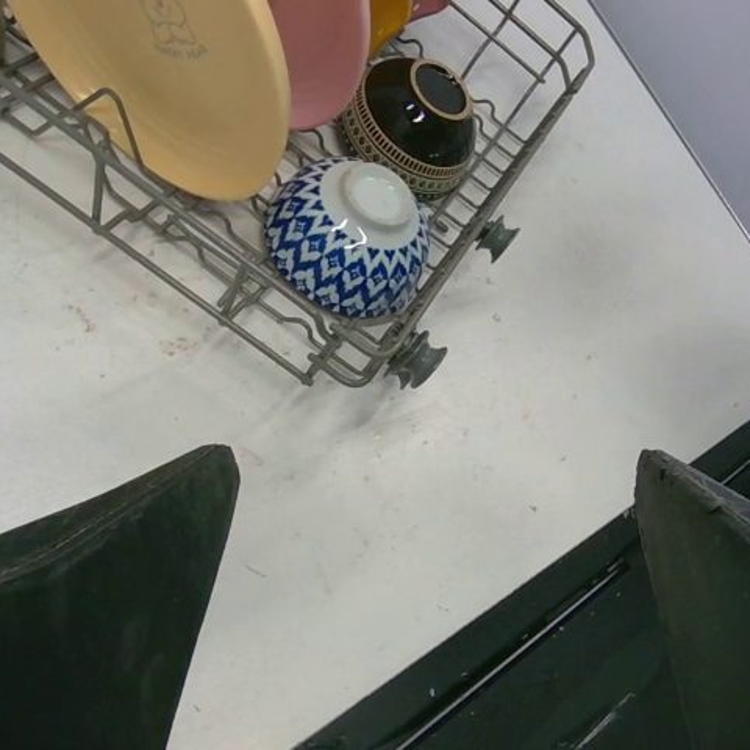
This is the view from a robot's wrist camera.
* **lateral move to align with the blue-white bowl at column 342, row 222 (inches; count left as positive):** +2.7
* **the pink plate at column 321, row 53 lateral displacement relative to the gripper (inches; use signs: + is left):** +3.2
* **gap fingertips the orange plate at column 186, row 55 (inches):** 12.3
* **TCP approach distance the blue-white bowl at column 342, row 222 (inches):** 10.2
